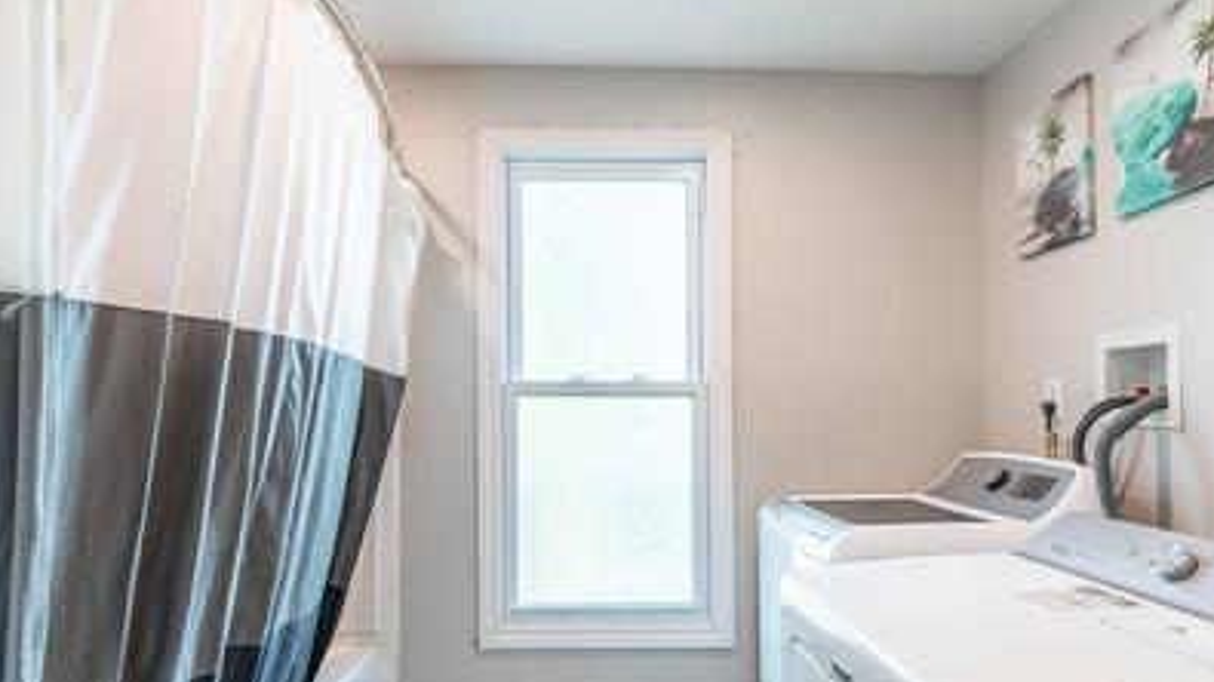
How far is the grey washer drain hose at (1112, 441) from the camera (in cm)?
159.8
